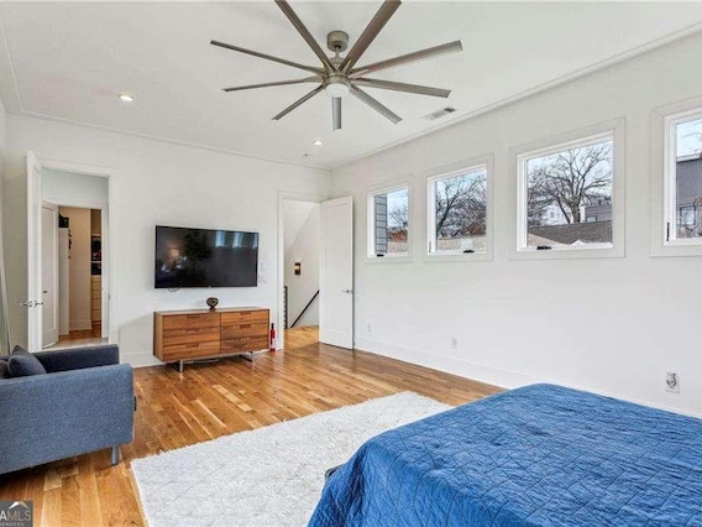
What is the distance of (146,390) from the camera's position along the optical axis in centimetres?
405

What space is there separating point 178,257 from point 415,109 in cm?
348

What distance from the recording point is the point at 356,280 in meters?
6.22

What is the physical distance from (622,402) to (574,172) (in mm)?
2570

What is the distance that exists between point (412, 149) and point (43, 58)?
3934 millimetres

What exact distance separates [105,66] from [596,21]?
381 centimetres

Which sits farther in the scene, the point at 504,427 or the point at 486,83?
the point at 486,83

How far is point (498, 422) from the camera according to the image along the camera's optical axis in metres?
1.60

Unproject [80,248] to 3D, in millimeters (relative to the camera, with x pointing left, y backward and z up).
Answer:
(5318, -7727, 301)

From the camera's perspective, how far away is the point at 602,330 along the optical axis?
3389 millimetres

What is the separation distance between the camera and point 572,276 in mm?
3607

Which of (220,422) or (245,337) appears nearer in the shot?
(220,422)

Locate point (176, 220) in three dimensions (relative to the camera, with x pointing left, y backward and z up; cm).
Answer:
(237, -532, 58)

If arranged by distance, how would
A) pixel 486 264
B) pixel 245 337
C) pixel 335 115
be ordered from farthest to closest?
1. pixel 245 337
2. pixel 486 264
3. pixel 335 115

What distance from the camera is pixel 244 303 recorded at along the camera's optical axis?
5.83m

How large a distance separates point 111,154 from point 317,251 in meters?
4.61

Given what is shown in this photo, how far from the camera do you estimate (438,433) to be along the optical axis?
149cm

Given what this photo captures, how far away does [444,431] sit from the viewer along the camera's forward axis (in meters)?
1.51

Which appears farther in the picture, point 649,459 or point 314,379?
point 314,379

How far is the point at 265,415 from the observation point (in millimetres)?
3356

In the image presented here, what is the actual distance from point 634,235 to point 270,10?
3.23 metres

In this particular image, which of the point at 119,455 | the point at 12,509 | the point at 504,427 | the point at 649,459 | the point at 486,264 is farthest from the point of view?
the point at 486,264

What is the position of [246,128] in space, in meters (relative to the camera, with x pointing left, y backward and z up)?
(1.27, -4.76, 1.64)
